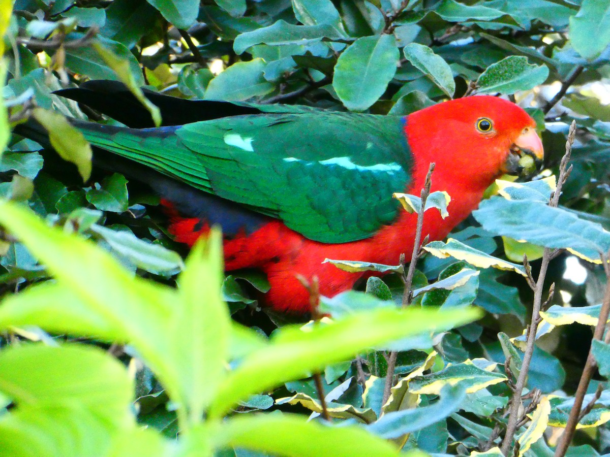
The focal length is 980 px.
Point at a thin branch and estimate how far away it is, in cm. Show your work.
Location: (408, 278)
Endpoints: (383, 404), (432, 162)
Apparent span = √((432 − 383)² + (404 − 162)²) = 247 px
Physical span ≈ 11.8 cm
Depth = focal length × physical span ÷ apparent span = 980 × 11.8 ÷ 247 = 46.8 cm
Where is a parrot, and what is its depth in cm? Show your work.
Location: (307, 176)
Endpoints: (94, 161), (541, 161)
Apparent span = 541 − 94 = 447 px
Physical span ≈ 29.4 cm
Depth = focal length × physical span ÷ apparent span = 980 × 29.4 ÷ 447 = 64.5 cm
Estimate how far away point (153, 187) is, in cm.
62.8
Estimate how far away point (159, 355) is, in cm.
30.3
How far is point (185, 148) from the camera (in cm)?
62.8
